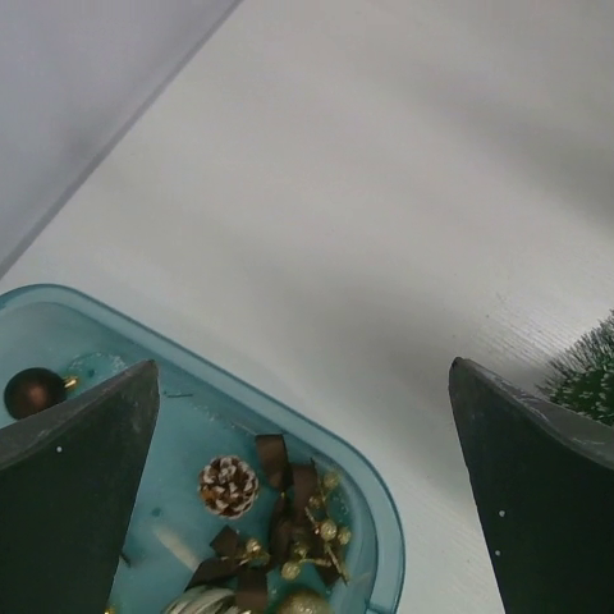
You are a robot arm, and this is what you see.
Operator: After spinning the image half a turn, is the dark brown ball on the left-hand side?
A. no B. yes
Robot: A. no
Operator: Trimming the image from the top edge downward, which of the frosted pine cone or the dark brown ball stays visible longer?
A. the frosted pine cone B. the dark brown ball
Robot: A. the frosted pine cone
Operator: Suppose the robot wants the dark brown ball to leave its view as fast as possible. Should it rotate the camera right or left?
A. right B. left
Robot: A. right
